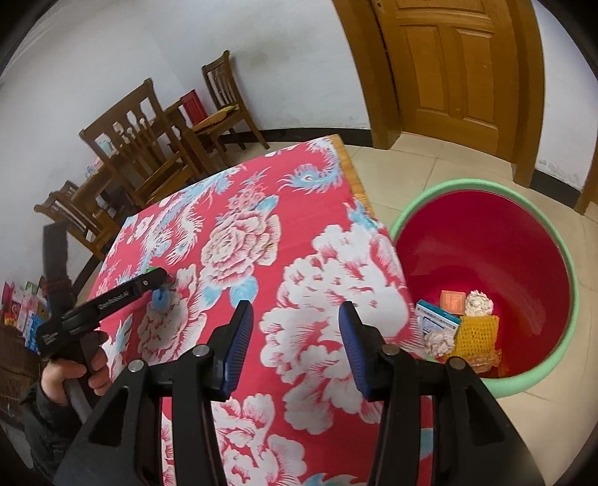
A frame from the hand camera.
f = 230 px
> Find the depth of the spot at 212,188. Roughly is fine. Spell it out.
Thirty-nine centimetres
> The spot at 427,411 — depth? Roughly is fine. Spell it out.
Ten centimetres
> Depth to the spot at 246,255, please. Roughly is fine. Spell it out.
Twenty-five centimetres
